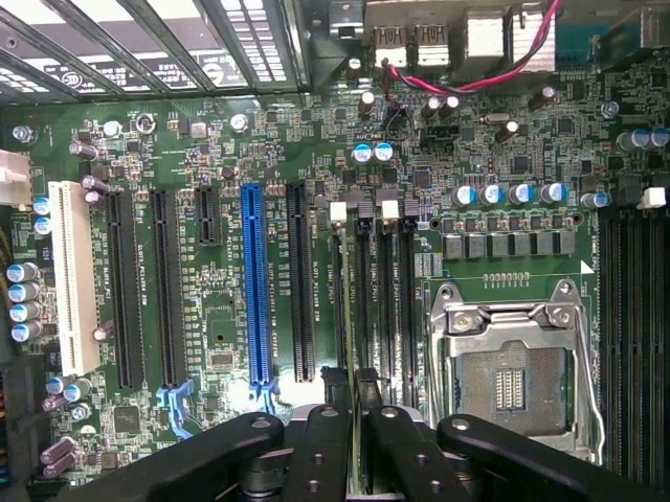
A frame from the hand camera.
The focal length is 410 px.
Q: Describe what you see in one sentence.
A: A black gripper reaches over a green computer motherboard with rows of expansion and memory slots, an empty CPU socket, and a pink and black cable near the ports at the top.
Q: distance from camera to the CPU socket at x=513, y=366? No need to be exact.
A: 0.19 m
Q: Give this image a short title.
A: Robot gripper over a computer motherboard
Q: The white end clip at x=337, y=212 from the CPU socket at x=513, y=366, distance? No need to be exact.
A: 0.11 m
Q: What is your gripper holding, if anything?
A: A thin circuit board, seen edge-on
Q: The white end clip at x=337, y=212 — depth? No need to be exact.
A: 0.18 m
